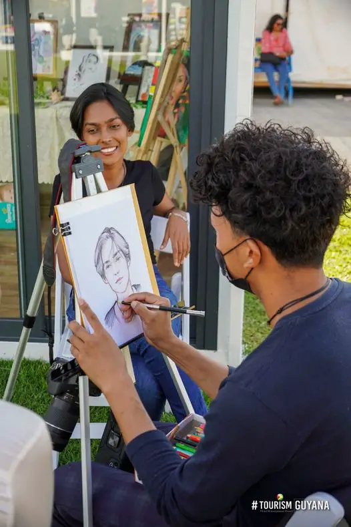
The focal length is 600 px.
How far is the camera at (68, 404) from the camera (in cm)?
195.9
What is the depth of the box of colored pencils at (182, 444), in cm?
155.4
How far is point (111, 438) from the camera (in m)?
1.850
